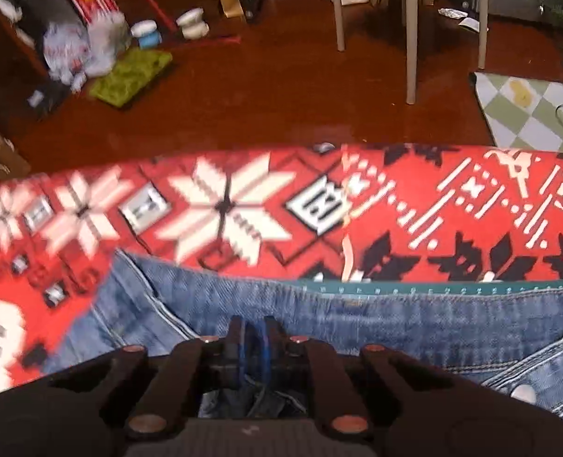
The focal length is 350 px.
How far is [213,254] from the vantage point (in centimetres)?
22.0

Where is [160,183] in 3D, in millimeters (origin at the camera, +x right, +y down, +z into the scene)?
(-94, -36, 258)

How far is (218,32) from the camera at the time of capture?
130.7 centimetres

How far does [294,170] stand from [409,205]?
0.269ft

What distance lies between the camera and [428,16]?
1120mm

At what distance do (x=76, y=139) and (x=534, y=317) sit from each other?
1.450m

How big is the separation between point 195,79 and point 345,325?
47.70 inches

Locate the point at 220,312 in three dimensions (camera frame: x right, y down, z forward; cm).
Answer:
(-3.4, 4.7, 18.9)

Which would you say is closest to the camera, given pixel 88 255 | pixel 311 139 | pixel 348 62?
pixel 88 255

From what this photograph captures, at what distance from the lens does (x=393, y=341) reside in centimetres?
16.3

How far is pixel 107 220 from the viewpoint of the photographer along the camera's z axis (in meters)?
0.251

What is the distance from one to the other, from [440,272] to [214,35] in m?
1.453

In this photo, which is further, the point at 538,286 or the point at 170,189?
the point at 170,189

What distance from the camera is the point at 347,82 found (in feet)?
3.298

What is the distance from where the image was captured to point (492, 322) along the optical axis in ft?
0.516

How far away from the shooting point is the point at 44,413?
0.153ft

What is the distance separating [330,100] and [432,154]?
822mm

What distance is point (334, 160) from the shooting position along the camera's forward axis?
236 millimetres

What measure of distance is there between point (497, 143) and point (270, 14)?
107.8cm

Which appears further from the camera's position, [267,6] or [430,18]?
[267,6]

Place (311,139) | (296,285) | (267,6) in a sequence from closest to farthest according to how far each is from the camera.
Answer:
(296,285)
(311,139)
(267,6)

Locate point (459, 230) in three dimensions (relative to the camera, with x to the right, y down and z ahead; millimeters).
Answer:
(113, 1, 197)

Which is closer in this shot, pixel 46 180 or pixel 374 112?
pixel 46 180
